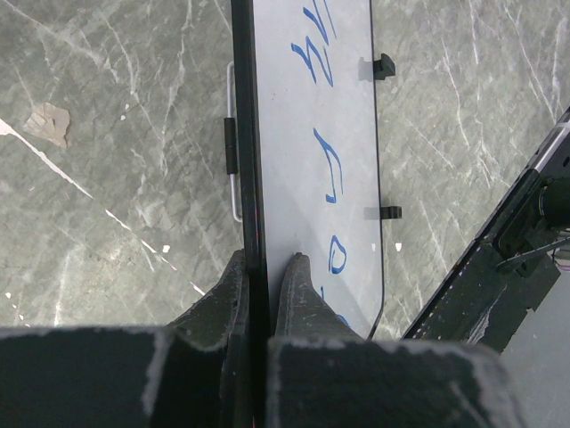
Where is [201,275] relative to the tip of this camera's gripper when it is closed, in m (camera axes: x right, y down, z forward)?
(-0.073, 0.039, 0.209)

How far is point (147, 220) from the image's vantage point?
0.344 metres

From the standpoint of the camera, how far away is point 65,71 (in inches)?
12.76

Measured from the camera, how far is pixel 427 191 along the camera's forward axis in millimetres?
434

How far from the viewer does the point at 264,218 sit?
0.389 ft

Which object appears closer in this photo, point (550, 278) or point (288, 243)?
point (288, 243)

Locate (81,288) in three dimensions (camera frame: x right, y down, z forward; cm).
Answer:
(-17.3, 6.3, 32.8)

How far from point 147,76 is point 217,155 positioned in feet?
0.303

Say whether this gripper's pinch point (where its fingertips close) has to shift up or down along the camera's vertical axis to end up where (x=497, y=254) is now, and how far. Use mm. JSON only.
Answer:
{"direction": "down", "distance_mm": 31}

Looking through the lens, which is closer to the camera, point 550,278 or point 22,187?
point 22,187

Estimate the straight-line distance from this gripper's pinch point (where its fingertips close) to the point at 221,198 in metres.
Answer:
0.224

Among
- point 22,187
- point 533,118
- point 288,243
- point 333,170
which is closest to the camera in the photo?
point 288,243

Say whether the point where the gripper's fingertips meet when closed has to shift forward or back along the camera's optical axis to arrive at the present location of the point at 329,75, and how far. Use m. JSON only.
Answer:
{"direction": "forward", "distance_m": 0.056}

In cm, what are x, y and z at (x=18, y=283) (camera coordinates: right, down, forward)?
(-21.8, 5.6, 31.4)

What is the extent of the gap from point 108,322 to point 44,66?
22.2 cm

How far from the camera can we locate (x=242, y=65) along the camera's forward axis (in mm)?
116

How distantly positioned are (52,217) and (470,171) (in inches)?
17.29

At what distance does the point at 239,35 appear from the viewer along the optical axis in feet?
0.381

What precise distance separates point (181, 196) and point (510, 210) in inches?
15.38

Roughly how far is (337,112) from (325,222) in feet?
0.238

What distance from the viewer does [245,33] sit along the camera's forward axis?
11.6cm

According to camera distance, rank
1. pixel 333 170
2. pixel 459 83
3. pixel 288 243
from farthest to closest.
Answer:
pixel 459 83, pixel 333 170, pixel 288 243

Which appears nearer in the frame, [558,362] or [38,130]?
[38,130]

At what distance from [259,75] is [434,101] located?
0.373 metres

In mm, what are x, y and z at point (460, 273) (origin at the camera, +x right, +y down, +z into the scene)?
(205, 69, 445)

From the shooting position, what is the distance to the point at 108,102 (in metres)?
0.334

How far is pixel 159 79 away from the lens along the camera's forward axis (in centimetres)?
34.7
